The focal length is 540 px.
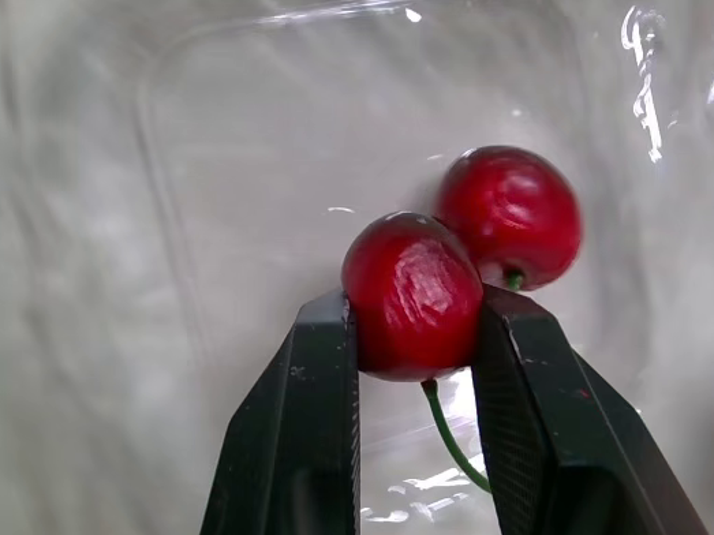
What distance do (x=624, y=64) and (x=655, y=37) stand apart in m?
0.011

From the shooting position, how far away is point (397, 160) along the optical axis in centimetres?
11.7

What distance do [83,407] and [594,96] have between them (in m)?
0.131

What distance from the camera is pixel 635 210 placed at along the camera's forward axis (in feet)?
0.431

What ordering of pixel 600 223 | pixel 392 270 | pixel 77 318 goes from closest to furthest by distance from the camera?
1. pixel 392 270
2. pixel 77 318
3. pixel 600 223

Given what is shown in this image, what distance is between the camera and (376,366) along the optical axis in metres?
0.086

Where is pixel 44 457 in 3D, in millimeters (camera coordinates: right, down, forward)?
(-61, 37, 105)

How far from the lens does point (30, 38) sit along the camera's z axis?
3.84 inches

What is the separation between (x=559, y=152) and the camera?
0.415ft

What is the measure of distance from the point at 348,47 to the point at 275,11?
0.016 metres

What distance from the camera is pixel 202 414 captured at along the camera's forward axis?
11.3 cm

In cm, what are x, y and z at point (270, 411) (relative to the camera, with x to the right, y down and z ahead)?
(-1.1, 1.8, 6.7)

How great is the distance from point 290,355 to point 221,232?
46mm

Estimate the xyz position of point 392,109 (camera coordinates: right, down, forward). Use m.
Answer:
(0.008, -0.034, 0.116)

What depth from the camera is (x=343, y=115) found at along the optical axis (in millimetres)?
114

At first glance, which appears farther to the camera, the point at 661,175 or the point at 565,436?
the point at 661,175

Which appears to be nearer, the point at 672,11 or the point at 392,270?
the point at 392,270

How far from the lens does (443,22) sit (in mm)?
116

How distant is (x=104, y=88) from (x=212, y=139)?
0.071ft

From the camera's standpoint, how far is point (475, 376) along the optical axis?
0.090 metres

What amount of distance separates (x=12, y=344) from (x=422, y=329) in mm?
78

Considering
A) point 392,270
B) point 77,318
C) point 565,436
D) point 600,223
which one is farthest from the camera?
point 600,223

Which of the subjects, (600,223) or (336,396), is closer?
(336,396)
